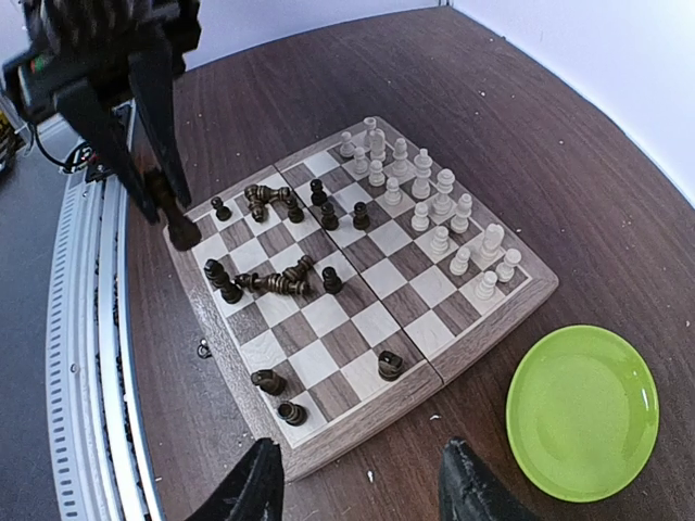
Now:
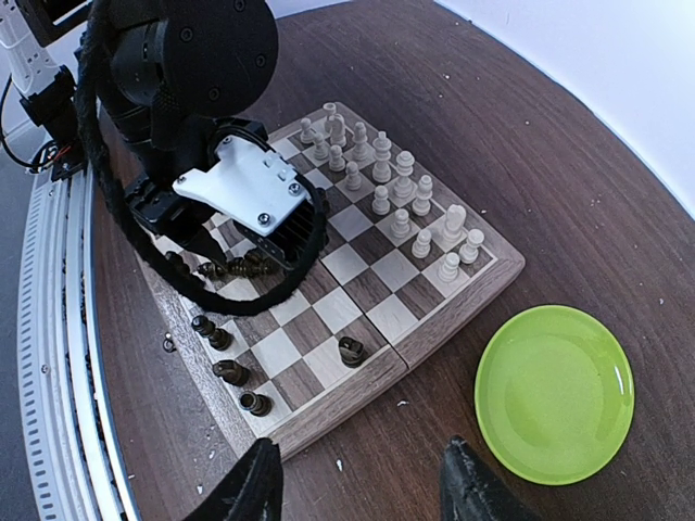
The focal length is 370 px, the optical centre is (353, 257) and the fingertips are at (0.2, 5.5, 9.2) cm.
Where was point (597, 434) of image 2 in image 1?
[622, 453]
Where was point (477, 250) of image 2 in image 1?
[513, 269]
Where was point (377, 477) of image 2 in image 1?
[406, 489]
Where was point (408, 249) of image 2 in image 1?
[447, 265]
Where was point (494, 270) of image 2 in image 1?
[529, 289]
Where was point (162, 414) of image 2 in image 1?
[193, 419]
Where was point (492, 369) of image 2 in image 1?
[524, 386]
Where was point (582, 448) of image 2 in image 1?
[607, 467]
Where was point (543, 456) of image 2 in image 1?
[570, 473]
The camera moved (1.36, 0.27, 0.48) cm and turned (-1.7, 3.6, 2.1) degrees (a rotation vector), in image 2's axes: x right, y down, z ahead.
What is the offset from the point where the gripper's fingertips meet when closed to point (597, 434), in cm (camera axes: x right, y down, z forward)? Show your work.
Same point in image 1: (622, 453)
Lens distortion: too large to triangulate
Estimated depth ≈ 23.3 cm
Right of the camera ≈ 20.1 cm
Down from the camera ≈ 14.5 cm
From the fingertips = (right, down, depth) − fingertips = (20.1, 14.5, 23.3) − (0.2, 5.5, 9.2) = (19.9, 9.0, 14.1) cm
Would the fingertips close on that exact spot? no
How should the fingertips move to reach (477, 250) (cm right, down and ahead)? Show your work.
Same point in image 1: (513, 269)
Lens distortion: small
Corrected for the turn = (513, 269) rotated by (1.7, -3.6, -2.1) degrees = (486, 253)
Disparity in x = 486 − 477 = 9 px, too small to triangulate
Estimated depth ≈ 30.8 cm
Right of the camera ≈ 10.8 cm
Down from the camera ≈ -0.7 cm
From the fingertips = (right, down, depth) − fingertips = (10.8, -0.7, 30.8) − (0.2, 5.5, 9.2) = (10.6, -6.2, 21.6) cm
Would the fingertips close on that exact spot? no
